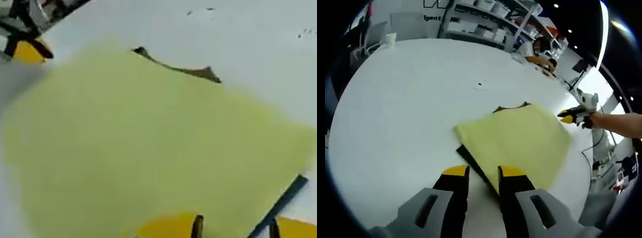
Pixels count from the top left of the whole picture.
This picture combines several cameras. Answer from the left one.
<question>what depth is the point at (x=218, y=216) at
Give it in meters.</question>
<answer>0.145 m</answer>
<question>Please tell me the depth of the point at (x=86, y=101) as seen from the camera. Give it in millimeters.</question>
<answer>305 mm</answer>
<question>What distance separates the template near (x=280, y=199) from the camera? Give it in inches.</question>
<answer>5.5 in</answer>
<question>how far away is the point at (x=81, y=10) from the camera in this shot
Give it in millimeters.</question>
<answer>667 mm</answer>
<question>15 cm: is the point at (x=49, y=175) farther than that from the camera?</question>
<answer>yes</answer>
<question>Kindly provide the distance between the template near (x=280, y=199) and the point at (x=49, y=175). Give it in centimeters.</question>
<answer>21.6 cm</answer>
